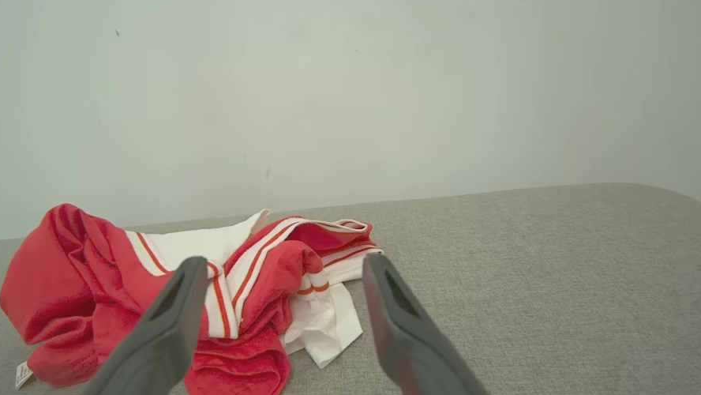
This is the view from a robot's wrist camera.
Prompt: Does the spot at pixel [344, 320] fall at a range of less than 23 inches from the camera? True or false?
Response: True.

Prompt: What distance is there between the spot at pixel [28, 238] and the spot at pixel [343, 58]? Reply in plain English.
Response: My estimate is 17.8 inches.

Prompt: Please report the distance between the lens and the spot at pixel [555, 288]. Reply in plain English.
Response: About 11.6 inches from the camera.

